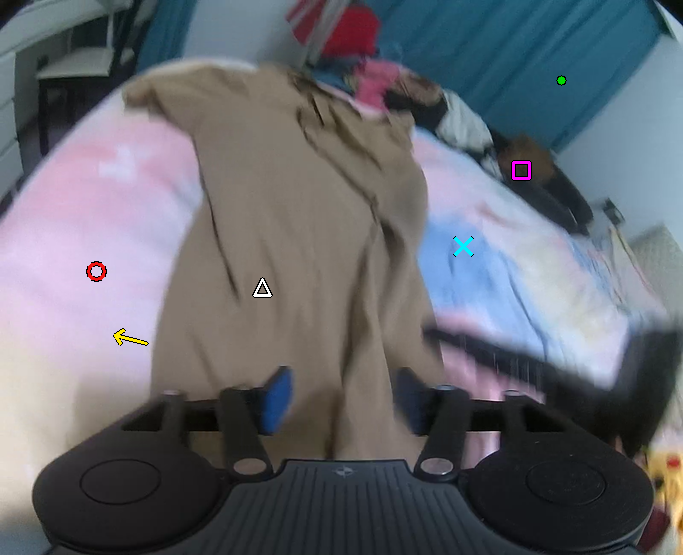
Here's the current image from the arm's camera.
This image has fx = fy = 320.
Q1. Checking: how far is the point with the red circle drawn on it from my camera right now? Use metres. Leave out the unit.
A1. 0.200

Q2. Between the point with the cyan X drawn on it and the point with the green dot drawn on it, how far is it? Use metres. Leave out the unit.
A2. 1.750

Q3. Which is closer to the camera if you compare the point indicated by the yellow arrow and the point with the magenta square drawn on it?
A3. point indicated by the yellow arrow

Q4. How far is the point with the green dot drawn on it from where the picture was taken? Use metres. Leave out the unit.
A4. 1.206

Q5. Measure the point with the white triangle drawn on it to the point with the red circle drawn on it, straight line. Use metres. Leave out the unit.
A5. 0.148

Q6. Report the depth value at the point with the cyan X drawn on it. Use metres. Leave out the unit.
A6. 0.503

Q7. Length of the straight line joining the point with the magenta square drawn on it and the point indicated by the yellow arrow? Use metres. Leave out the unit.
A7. 1.926

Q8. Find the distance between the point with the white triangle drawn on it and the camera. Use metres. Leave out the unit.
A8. 0.274

